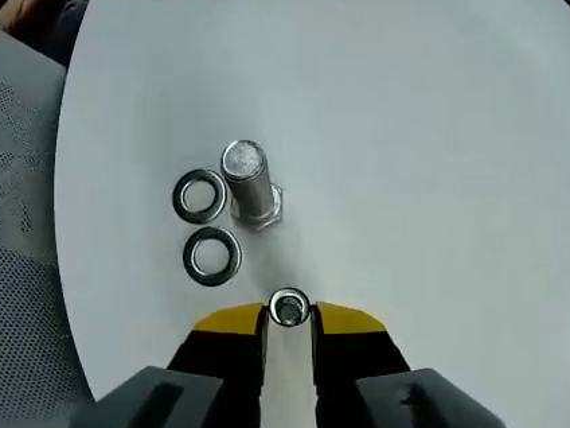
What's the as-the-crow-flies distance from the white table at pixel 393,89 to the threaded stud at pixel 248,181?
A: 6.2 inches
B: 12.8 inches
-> A: 6.2 inches
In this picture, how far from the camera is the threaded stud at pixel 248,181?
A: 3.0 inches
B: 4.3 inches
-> B: 4.3 inches
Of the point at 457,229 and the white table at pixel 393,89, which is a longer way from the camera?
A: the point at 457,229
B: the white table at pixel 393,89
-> B: the white table at pixel 393,89
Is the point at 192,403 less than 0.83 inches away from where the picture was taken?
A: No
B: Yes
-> A: No
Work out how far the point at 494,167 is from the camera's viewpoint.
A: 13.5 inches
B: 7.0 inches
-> B: 7.0 inches
